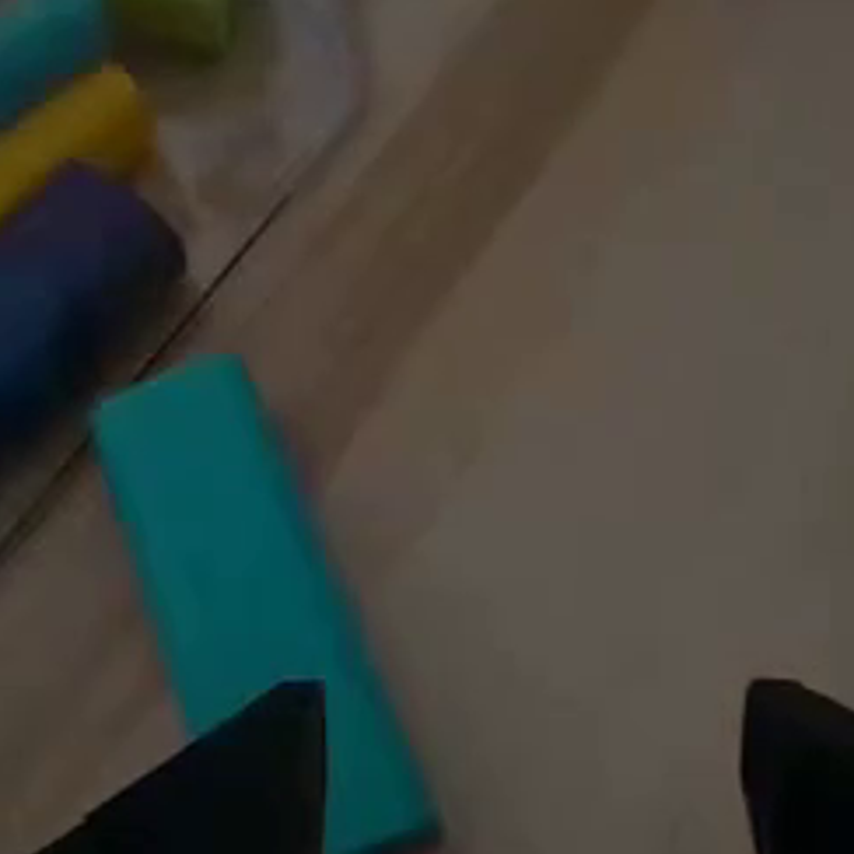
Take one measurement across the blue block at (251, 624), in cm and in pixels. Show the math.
Actual span ≈ 2.5 cm
Endpoints: (166, 659), (340, 588)
Span in pixels = sqrt((340 - 166)^2 + (659 - 588)^2) = 188 px
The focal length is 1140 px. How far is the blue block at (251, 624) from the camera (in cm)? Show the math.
Depth = focal length * actual span / span in pixels = 1140 * 2.5 / 188 = 15.2 cm
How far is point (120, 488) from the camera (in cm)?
16.1
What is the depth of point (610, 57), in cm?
20.4
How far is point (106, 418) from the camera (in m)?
0.166
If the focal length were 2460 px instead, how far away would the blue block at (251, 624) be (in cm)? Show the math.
Depth = focal length * actual span / span in pixels = 2460 * 2.5 / 188 = 32.7 cm
